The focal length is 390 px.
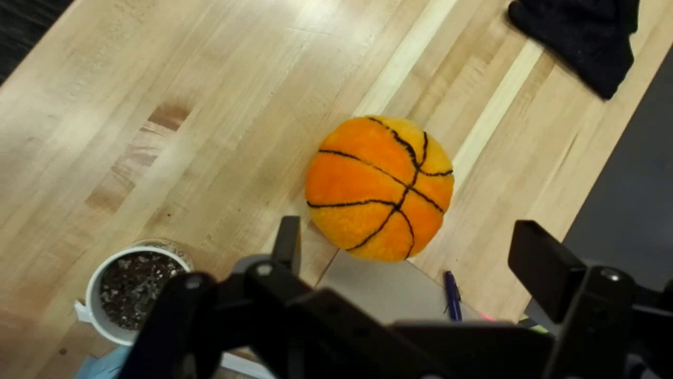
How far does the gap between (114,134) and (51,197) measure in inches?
2.94

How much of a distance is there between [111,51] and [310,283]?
0.290 m

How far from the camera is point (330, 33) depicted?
40.4 centimetres

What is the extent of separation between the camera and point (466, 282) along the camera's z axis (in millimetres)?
458

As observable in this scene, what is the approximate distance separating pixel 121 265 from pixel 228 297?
259 millimetres

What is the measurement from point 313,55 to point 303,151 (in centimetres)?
10.0

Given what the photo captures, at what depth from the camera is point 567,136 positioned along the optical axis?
0.495 m

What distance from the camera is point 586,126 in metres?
0.504

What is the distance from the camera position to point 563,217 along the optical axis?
495 mm

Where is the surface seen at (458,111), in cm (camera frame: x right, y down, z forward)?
(14.2, -9.0, 45.0)

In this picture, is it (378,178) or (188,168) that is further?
(188,168)

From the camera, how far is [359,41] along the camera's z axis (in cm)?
41.3

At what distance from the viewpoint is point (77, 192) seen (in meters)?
0.341

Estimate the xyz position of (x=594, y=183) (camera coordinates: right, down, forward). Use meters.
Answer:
(0.356, -0.007, 0.533)

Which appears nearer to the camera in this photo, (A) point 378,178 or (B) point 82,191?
(A) point 378,178

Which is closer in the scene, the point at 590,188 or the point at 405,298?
the point at 405,298

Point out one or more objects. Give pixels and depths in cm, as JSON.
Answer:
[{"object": "ball", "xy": [379, 190], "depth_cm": 31.5}, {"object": "dark blue pen", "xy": [452, 298], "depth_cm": 44.1}, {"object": "grey card", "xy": [373, 287], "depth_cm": 42.1}]

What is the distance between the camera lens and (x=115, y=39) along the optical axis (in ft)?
1.138
